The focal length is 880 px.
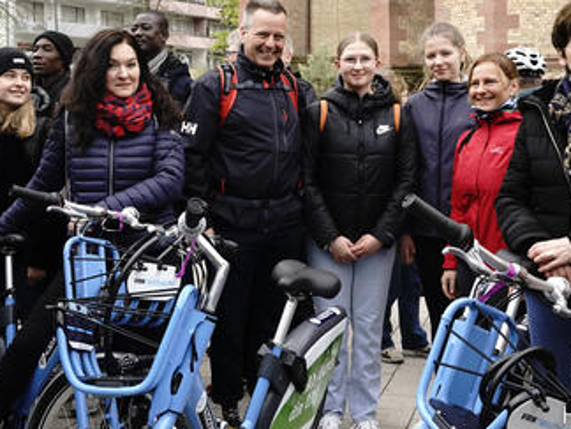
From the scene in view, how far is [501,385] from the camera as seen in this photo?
2698 millimetres

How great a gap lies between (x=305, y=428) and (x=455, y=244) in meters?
1.29

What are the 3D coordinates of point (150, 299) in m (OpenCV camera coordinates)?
(-0.51, 0.32, 3.30)

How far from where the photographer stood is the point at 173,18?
7496 centimetres

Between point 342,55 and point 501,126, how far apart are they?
932 mm

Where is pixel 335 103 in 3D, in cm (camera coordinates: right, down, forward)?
(28, -61, 481)

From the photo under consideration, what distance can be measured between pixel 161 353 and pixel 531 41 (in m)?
15.8

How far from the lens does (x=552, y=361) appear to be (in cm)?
275

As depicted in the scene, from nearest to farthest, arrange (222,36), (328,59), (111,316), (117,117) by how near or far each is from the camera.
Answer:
(111,316), (117,117), (328,59), (222,36)

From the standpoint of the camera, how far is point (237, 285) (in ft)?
15.9

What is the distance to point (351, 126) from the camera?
4.79 metres

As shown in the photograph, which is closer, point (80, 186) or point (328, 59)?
point (80, 186)

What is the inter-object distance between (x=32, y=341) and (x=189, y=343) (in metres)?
1.03

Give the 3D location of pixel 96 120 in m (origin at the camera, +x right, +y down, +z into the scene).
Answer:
(-0.98, -0.48, 4.52)

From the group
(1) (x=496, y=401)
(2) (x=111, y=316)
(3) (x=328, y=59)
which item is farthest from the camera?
(3) (x=328, y=59)

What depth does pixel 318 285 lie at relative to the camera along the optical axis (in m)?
3.49

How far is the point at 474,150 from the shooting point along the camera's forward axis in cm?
466

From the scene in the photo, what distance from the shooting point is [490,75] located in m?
4.66

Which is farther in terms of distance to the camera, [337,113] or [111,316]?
[337,113]

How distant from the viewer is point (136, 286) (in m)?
3.31

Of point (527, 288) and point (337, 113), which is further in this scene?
point (337, 113)

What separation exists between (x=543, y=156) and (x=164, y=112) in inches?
81.4

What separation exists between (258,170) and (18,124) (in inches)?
60.1
